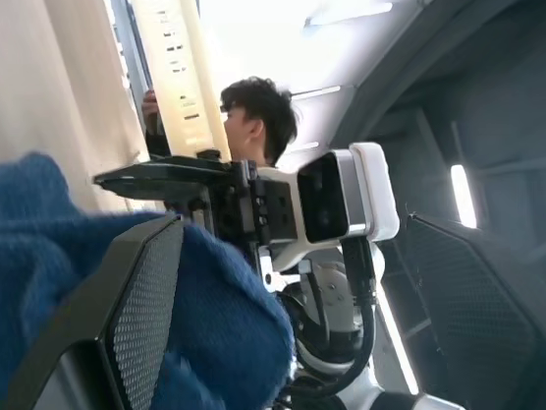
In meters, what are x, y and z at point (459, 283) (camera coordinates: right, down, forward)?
(0.038, 0.016, 0.079)

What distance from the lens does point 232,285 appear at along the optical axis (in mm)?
118

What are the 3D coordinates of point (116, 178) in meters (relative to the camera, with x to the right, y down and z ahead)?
(-0.071, -0.012, 0.172)

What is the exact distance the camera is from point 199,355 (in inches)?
4.51

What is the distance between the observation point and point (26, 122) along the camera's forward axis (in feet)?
0.593

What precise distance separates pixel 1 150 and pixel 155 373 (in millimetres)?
123

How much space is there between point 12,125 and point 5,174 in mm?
56

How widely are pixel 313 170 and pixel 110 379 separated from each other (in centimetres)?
15.1

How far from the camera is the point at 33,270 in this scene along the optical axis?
0.329ft

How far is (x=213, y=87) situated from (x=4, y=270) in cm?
21.0

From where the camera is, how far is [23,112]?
0.588 ft

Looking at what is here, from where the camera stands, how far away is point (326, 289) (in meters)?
0.293

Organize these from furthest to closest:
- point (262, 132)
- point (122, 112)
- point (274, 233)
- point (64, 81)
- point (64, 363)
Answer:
point (262, 132), point (122, 112), point (64, 81), point (274, 233), point (64, 363)

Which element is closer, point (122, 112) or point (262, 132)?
point (122, 112)

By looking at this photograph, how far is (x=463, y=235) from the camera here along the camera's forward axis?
82mm

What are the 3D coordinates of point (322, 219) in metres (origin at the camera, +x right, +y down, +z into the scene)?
(0.024, 0.007, 0.190)

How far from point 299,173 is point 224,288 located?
0.105 metres

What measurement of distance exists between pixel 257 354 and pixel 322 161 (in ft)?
0.338

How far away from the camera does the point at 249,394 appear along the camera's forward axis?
0.384 feet

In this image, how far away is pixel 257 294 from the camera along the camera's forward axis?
118mm

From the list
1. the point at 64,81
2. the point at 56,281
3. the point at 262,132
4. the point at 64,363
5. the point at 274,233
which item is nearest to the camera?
the point at 64,363

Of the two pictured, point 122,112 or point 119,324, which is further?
point 122,112
